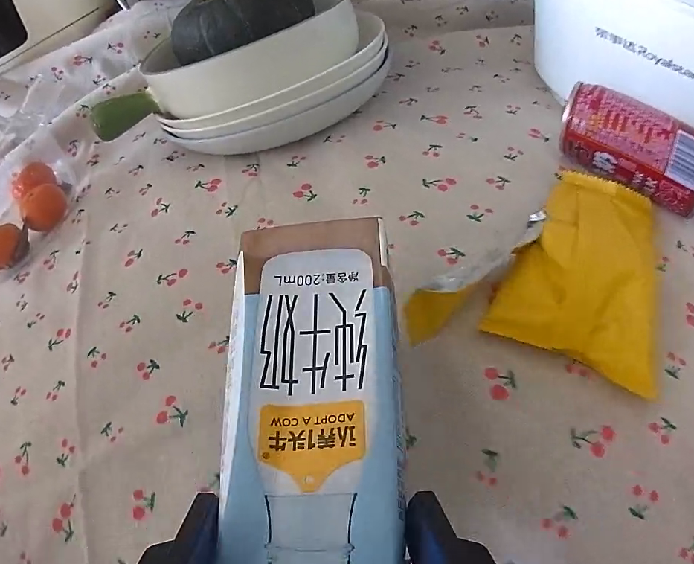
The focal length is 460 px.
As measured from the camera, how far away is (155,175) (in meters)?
0.299

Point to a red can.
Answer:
(638, 147)

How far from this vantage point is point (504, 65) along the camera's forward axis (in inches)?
13.25

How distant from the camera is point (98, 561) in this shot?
5.49 inches

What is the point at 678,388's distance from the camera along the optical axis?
14.6 cm

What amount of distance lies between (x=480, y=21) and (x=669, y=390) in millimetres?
382

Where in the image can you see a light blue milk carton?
[311, 415]

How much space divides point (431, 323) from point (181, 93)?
204 millimetres

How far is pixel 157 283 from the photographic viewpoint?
9.08 inches

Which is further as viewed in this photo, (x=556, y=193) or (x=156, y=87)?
(x=156, y=87)

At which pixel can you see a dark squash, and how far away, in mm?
(245, 15), 245 mm

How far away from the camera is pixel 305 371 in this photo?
0.110 metres

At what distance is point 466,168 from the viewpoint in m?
0.246

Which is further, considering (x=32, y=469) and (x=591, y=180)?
(x=591, y=180)

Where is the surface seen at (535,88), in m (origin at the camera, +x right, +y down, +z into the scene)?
(0.142, -0.155, 0.310)

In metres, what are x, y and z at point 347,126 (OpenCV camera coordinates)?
(0.001, -0.103, 0.291)

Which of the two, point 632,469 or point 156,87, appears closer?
point 632,469

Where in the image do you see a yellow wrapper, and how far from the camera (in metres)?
(582, 296), 0.163 metres

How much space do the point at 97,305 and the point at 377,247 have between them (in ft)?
0.583

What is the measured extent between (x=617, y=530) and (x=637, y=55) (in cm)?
24.3

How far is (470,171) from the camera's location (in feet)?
0.801

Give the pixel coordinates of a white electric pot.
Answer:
(664,13)
